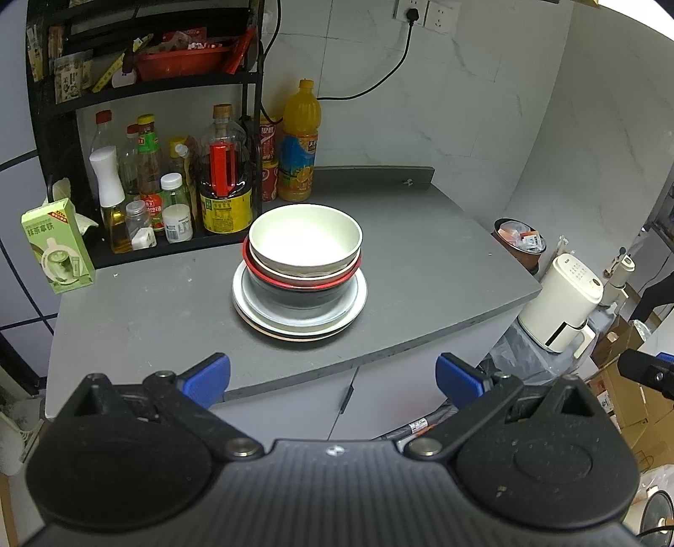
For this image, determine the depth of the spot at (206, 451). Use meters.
0.056 m from the camera.
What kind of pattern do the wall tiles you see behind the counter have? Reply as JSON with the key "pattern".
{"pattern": "marble-like veins"}
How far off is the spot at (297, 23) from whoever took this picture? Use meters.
Its depth is about 0.481 m.
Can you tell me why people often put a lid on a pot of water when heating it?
So it boils faster
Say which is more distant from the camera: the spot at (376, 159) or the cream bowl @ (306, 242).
Looks like the spot at (376, 159).
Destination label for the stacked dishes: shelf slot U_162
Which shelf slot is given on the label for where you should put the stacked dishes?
Shelf slot U_162
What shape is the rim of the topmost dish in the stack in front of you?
Round
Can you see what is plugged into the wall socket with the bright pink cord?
The cord plugged into the wall socket is black, not pink, and I can't tell for sure what it powers.
